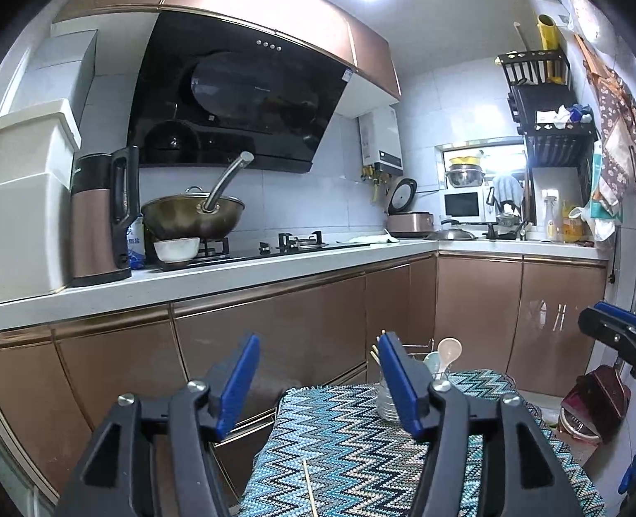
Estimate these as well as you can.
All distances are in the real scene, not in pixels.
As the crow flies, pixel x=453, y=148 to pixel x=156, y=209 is 188.0 cm.
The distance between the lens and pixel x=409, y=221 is 156.9 cm.
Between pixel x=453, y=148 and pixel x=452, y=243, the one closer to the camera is pixel x=452, y=243.
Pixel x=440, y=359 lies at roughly 43.6 cm from the camera.
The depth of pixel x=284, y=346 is 58.4 cm.
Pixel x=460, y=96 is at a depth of 138.3 cm.
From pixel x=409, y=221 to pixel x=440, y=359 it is 126.3 cm.
